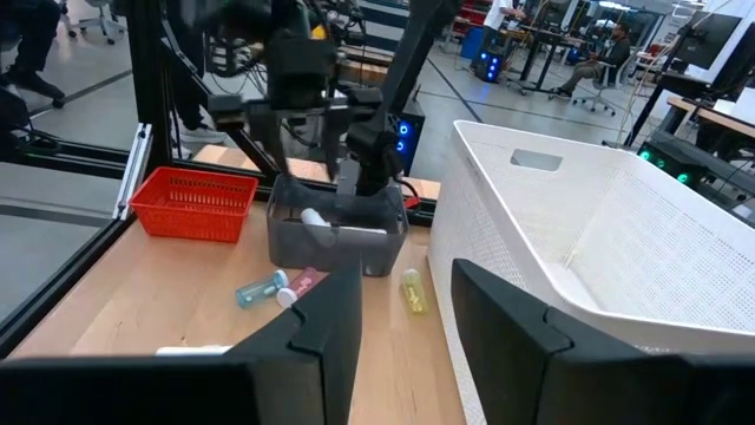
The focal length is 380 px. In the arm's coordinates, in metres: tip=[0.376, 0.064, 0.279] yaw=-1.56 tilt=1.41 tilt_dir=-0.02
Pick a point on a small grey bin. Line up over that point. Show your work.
Small grey bin: at (336, 241)
Going straight down, the gripper lands: below the image
Error right in the image ≈ -0.024 m
Error up in the image ≈ 0.328 m
Image right, in the arm's axes = (cos(yaw), sin(yaw)) = (cos(-1.56), sin(-1.56)) = (0.011, -1.000)
Image up, in the arm's axes = (-sin(yaw), cos(yaw)) = (1.000, 0.011)
Move = error right × image right + error up × image up = -0.024 × (0.011, -1.000) + 0.328 × (1.000, 0.011) = (0.328, 0.028) m
Goal = tip + move = (0.376, 0.064) + (0.328, 0.028) = (0.704, 0.092) m
Distance to move = √(0.328² + 0.028²) = 0.329 m
Lined up already (within 0.02 m)? 0.329 ≥ 0.02, so no
